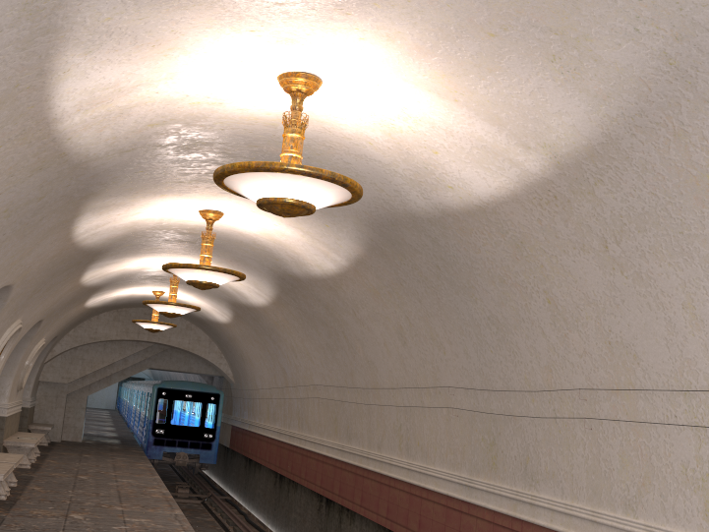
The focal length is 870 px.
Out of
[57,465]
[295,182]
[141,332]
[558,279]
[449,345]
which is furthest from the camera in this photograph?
[141,332]

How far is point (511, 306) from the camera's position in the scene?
765 centimetres

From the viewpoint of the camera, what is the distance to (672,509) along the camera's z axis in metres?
6.00

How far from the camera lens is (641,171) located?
17.0ft

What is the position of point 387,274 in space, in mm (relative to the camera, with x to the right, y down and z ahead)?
(371, 101, 9719)

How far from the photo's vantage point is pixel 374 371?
12.1m

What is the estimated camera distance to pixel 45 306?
1456 cm

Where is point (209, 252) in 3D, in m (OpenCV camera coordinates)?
(-1.74, -0.16, 10.46)

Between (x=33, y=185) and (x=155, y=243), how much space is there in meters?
6.01

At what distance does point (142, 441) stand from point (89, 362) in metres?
4.62

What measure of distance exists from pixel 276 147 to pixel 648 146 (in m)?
3.56

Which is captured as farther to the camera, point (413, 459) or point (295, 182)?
point (413, 459)

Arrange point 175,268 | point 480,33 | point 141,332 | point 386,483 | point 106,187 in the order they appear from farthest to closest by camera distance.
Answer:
point 141,332 > point 386,483 > point 175,268 > point 106,187 > point 480,33

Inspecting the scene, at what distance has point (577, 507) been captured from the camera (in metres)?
7.11

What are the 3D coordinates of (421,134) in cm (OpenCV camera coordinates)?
(49, -96, 643)

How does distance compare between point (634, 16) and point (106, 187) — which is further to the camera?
point (106, 187)

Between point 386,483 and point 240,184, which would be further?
point 386,483

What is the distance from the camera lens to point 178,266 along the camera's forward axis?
32.9ft

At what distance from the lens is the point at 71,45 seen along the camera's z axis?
4636mm

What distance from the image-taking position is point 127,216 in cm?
1032

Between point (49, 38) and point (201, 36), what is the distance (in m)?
0.99

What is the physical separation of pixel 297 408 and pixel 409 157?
11.0 m

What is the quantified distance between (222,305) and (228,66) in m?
13.3
